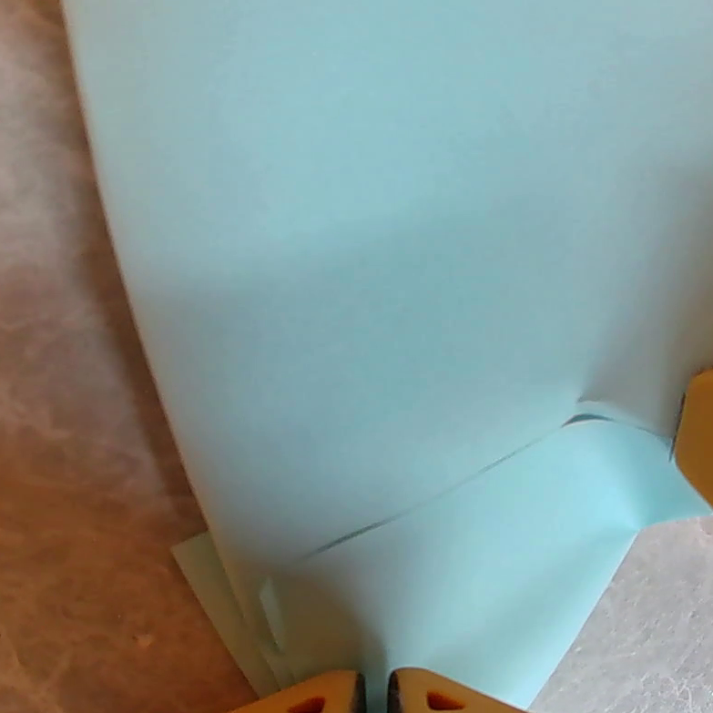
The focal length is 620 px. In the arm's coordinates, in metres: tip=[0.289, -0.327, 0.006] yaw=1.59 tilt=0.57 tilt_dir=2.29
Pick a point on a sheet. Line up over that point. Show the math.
Sheet: at (445, 210)
Going straight down, the gripper lands at: (324, 660)
Offset right in the picture ≈ 0.009 m
Offset up in the picture ≈ 0.068 m
Picture right, in the arm's axes = (cos(yaw), sin(yaw)) = (cos(1.59), sin(1.59)) = (-0.019, 1.000)
Picture up, in the arm's axes = (-sin(yaw), cos(yaw)) = (-1.000, -0.019)
Move = offset right × picture right + offset up × picture up = 0.009 × (-0.019, 1.000) + 0.068 × (-1.000, -0.019) = (-0.068, 0.008) m
Goal = tip + move = (0.289, -0.327) + (-0.068, 0.008) = (0.221, -0.319) m
Distance to move = √((-0.068)² + 0.008²) = 0.068 m
Lined up to begin with (within 0.02 m)? 0.068 ≥ 0.02, so no
